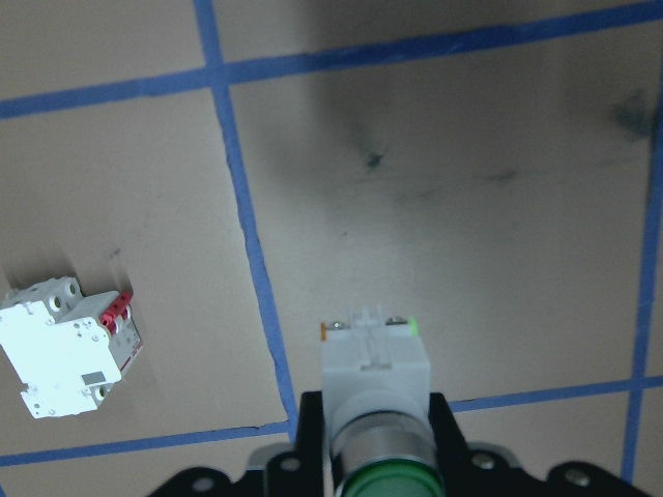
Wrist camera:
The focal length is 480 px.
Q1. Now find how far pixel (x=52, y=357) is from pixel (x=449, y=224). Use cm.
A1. 25 cm

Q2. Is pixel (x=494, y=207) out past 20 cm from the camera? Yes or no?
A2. yes

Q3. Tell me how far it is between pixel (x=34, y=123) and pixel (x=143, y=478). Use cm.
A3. 26 cm

